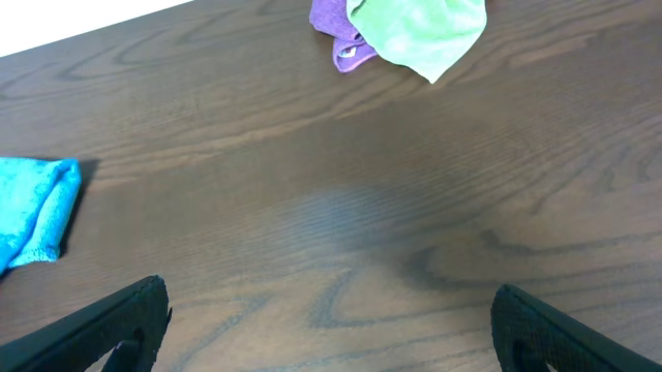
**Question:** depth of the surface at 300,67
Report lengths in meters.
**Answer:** 0.456m

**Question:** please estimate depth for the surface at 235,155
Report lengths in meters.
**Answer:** 0.399m

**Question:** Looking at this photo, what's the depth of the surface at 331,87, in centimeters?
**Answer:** 43.1cm

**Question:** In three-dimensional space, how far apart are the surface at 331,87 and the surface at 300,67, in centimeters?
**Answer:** 6.0cm

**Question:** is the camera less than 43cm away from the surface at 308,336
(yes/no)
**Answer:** yes

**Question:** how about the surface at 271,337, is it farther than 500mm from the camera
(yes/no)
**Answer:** no

